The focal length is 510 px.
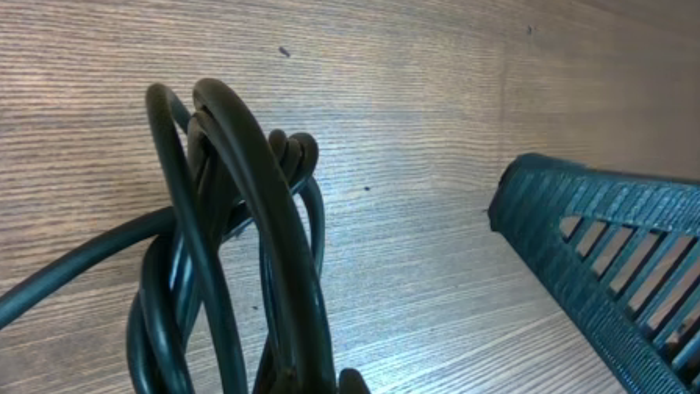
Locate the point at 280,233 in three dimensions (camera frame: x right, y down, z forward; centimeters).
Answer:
(-1.1, 0.6, 7.6)

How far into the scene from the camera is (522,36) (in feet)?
1.26

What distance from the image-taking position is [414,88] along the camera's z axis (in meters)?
0.32

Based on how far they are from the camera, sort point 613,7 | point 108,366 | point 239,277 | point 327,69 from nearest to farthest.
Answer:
point 108,366 < point 239,277 < point 327,69 < point 613,7

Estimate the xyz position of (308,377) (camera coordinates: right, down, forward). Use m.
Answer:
(-0.006, 0.027, 0.076)

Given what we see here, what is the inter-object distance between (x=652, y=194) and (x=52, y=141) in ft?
0.66

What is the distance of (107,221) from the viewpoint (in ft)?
0.69

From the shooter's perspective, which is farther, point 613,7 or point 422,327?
point 613,7

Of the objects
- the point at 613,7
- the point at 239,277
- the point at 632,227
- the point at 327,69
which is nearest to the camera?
the point at 632,227

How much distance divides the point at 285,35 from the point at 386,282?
0.16m

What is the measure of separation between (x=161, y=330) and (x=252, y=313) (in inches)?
6.13

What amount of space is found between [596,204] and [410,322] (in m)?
0.23

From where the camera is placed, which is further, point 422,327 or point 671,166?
point 671,166

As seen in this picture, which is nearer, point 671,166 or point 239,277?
point 239,277

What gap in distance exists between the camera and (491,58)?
0.36m

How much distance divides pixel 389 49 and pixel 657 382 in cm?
23.8

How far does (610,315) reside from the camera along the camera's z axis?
0.11 metres

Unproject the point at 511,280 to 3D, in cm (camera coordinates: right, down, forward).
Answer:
(12.4, 6.5, 39.7)

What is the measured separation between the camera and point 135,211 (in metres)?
0.22

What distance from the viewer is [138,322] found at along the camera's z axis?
108 mm

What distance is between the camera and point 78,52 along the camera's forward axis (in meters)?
0.20

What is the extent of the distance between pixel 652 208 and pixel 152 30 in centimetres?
19.9

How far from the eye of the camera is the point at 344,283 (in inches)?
11.54
